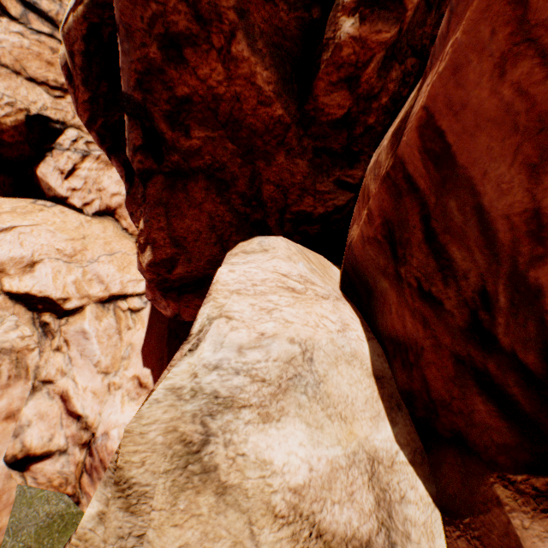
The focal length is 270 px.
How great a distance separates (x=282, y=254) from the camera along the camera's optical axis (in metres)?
4.48

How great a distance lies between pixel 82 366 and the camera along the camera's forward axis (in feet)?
39.1

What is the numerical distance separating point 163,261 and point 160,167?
6.94 feet

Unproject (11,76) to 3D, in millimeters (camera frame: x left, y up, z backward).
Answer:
(15954, 11998, -16656)

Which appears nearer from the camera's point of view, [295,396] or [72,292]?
[295,396]

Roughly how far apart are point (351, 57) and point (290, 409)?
17.1 feet

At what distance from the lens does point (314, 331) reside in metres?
3.24

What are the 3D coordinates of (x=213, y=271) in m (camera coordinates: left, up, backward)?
(1.52, 0.05, -6.89)

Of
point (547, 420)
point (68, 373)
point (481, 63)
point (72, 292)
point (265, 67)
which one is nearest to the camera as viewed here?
point (481, 63)

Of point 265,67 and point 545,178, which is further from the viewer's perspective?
point 265,67

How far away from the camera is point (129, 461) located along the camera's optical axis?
233cm

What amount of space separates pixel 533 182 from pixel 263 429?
2.78 meters

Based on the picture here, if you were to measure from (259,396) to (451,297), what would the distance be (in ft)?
6.97

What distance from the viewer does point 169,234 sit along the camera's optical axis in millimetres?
6332

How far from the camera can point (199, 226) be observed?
247 inches

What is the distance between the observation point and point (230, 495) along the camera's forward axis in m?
2.12

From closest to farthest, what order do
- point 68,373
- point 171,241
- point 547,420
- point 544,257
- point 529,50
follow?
point 529,50, point 544,257, point 547,420, point 171,241, point 68,373

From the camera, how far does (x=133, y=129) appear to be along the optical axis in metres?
5.32

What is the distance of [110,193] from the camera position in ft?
56.9

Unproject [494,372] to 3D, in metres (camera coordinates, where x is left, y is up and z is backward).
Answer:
(-2.01, -0.90, -2.50)

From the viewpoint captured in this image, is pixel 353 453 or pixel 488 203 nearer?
pixel 488 203

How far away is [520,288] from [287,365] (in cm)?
209

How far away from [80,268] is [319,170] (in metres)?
13.9
